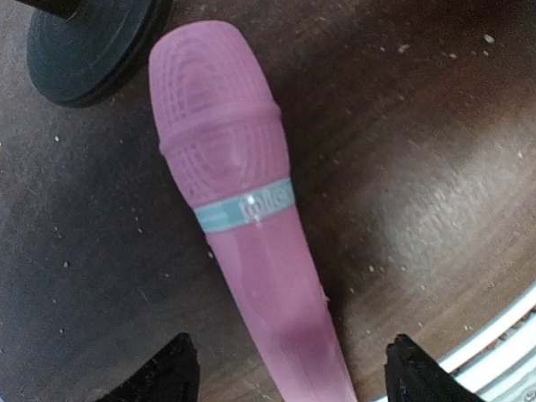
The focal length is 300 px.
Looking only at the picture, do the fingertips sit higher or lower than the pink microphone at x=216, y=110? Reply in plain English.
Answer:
The fingertips are lower in the picture.
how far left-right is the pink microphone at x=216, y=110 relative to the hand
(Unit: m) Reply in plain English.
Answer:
Approximately 0.023 metres left.
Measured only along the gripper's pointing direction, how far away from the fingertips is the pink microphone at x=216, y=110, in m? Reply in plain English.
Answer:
That'd be 0.024 metres.
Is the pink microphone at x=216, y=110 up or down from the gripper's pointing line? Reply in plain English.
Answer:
Shift up.
